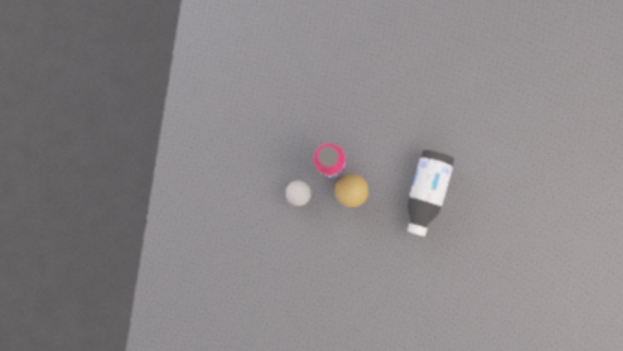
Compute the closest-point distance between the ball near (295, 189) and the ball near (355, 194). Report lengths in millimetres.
42
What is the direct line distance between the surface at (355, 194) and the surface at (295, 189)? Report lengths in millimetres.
101
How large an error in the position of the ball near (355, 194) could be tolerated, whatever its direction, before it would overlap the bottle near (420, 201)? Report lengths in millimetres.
69
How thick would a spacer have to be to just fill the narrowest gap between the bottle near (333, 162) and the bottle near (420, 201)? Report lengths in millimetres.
119
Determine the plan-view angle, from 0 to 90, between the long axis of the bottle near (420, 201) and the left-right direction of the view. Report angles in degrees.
73
